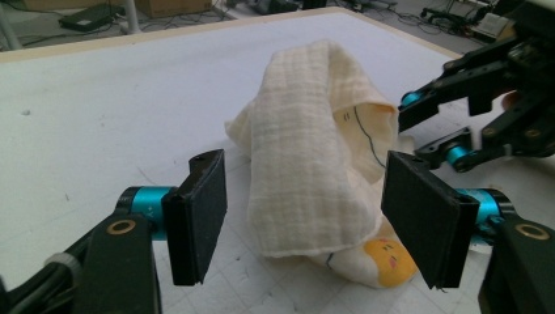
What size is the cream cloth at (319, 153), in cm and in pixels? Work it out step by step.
Actual span: about 10.7 cm
Edge pixels: (294, 48), (342, 248)
Span in the image = sqrt((342 - 294)^2 + (248 - 48)^2) = 206 px
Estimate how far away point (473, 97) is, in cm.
23.4
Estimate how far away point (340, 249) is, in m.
0.133
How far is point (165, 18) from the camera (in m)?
2.101
